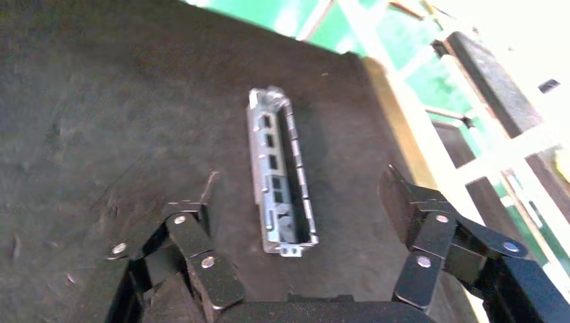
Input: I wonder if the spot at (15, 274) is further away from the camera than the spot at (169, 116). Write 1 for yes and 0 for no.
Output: 0
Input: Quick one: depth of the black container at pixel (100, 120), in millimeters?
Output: 187
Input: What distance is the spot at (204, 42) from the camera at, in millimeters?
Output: 260
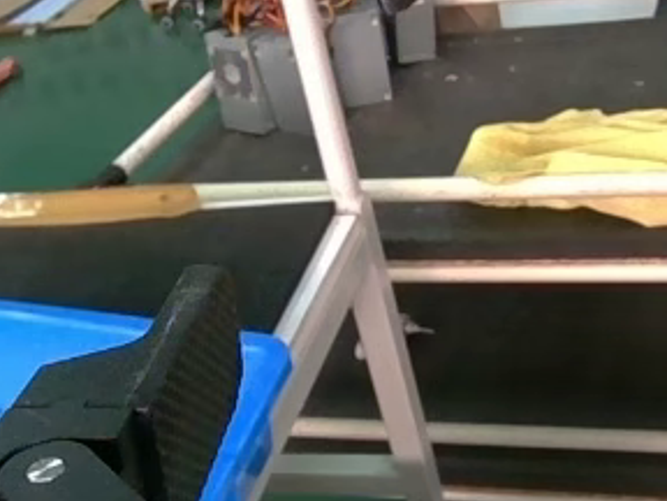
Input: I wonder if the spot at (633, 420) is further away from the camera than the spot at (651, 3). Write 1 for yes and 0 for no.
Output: 0
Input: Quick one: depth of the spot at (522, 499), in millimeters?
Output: 1352
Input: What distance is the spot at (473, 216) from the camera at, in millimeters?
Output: 1184
